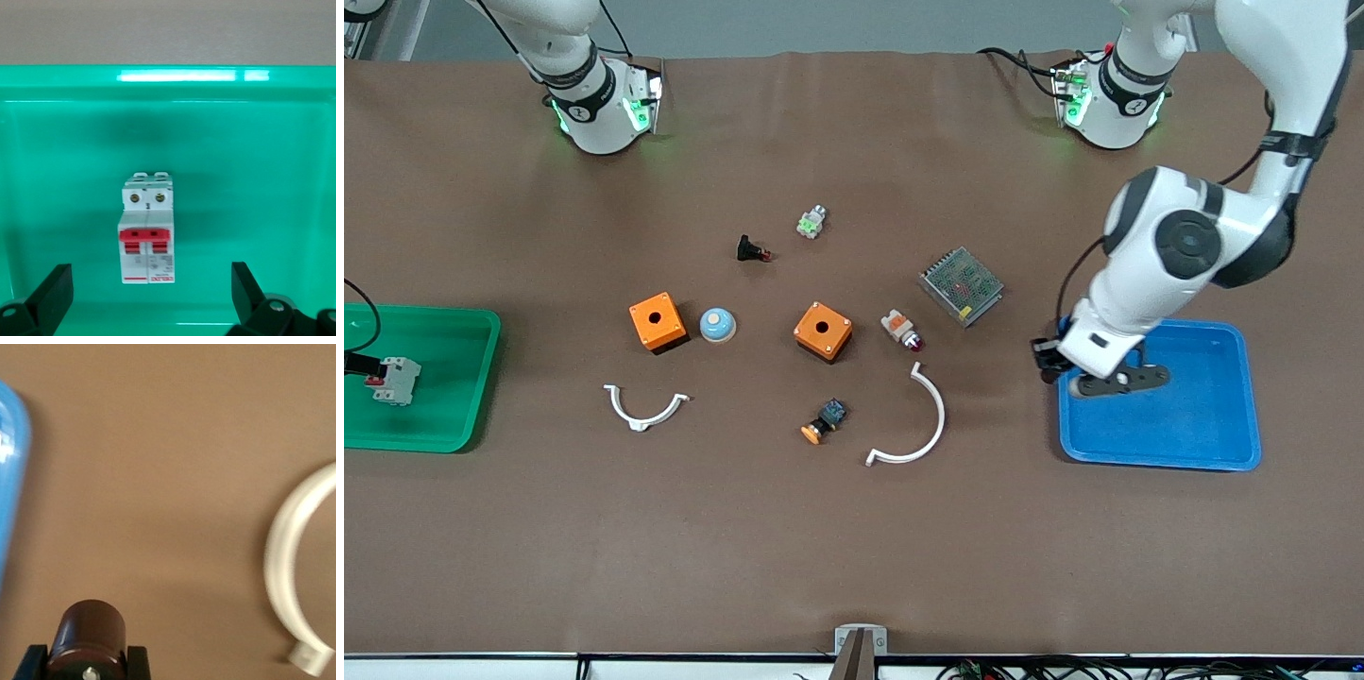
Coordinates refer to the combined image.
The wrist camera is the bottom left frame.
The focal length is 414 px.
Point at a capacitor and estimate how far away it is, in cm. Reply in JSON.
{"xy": [85, 654], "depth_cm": 14.1}
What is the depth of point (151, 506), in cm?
31.1
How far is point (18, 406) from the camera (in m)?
0.264
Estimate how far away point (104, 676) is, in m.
0.141
